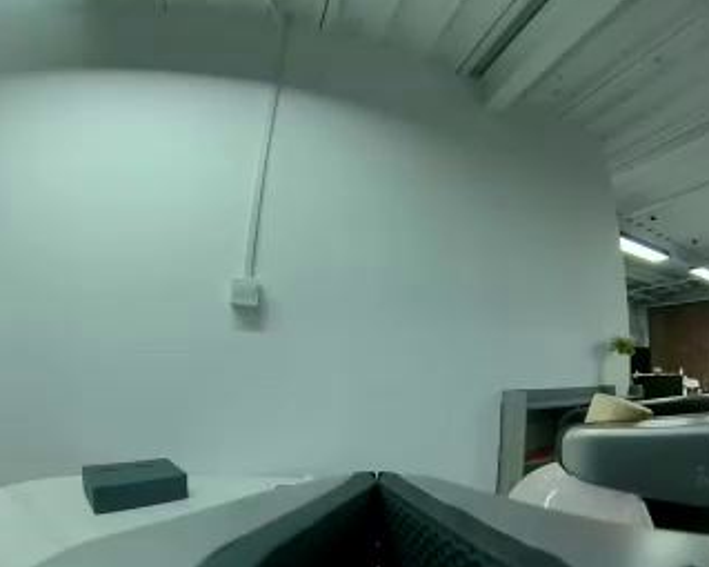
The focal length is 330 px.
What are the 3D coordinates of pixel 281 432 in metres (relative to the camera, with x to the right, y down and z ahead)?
(-0.241, 0.480, 1.016)

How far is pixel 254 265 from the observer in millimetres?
1102

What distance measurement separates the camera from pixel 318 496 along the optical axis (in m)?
0.086

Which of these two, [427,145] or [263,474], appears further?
[427,145]

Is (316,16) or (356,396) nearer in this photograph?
(356,396)

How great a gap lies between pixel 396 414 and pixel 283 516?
44.79 inches

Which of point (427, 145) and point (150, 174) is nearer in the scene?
point (150, 174)

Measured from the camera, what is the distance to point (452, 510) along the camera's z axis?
7.8 centimetres

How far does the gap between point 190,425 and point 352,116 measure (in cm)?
129.2

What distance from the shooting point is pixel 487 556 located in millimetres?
57

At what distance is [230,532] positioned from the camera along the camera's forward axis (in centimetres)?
6.6

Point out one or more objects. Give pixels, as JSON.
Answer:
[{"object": "table", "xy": [43, 530]}]

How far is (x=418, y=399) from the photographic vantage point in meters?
1.155

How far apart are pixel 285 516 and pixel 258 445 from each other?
3.496ft

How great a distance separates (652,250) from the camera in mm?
2487

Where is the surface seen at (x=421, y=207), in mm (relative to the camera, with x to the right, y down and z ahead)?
(264, -304, 1312)

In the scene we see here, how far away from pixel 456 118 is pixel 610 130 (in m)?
1.176

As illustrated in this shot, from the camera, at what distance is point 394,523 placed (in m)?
0.088
